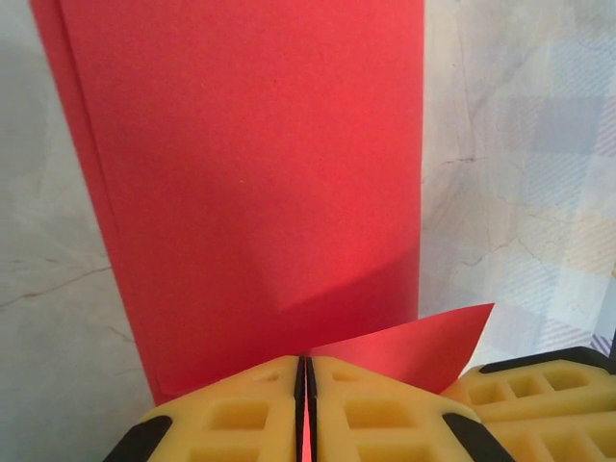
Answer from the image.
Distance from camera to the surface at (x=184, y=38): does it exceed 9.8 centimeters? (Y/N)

N

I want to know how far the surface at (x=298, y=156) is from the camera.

9.0 centimeters

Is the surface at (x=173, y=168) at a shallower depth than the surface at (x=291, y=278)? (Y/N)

Y

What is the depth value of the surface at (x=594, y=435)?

9.2 centimeters

